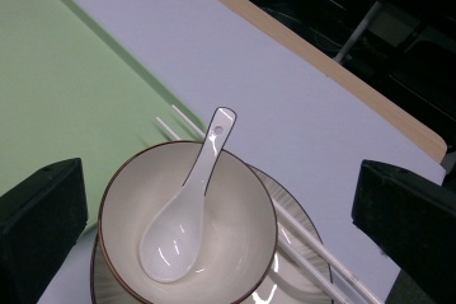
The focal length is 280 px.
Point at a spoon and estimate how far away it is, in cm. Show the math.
Location: (170, 244)
Edges: (155, 280), (228, 109)
Size in pixels = sqrt((228 - 155)^2 + (280 - 109)^2) = 186 px
True size ≈ 13.4 cm
Distance = focal length * true size / size in pixels = 280 * 13.4 / 186 = 20.2 cm
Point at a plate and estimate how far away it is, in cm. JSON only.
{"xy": [286, 288], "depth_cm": 21.2}
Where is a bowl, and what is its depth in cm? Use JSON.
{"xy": [226, 275], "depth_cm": 19.6}
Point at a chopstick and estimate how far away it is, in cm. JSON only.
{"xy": [325, 284], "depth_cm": 20.7}
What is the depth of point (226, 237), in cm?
22.0
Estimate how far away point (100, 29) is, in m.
0.360
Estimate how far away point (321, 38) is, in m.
1.734
